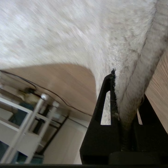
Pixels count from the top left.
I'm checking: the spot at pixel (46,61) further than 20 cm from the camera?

yes

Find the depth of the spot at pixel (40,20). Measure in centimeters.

33.9 cm

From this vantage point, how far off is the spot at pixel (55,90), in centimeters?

90.1 cm

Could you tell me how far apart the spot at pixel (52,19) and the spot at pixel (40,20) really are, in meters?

0.037 m

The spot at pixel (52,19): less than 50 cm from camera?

yes

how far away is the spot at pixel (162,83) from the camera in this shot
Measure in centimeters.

37.1 cm

